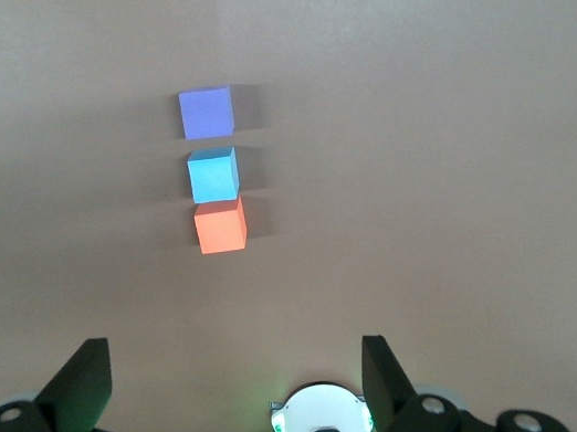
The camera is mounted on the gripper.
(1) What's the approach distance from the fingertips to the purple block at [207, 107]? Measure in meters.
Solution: 0.395 meters
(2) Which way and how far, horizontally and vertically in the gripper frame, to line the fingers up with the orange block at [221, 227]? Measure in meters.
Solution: left by 0.045 meters / down by 0.046 meters
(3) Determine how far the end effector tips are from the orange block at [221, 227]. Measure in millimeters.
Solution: 439 millimeters
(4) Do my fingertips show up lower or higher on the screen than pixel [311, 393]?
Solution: higher
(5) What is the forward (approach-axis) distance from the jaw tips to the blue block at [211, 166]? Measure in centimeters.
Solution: 41.5 centimeters
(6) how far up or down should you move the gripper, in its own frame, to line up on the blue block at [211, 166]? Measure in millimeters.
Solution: up by 40 millimeters
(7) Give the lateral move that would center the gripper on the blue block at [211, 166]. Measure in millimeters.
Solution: left by 56 millimeters
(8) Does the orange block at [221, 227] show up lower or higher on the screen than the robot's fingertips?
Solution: higher
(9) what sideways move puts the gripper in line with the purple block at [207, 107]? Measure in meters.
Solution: left by 0.058 meters
